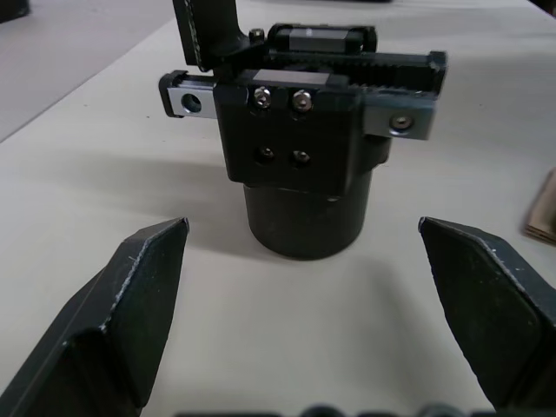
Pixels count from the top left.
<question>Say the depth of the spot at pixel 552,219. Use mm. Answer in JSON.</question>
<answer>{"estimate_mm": 129}</answer>
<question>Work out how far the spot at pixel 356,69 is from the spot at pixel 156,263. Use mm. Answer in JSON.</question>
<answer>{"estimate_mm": 73}</answer>
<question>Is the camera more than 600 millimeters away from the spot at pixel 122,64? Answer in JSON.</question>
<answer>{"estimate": false}</answer>
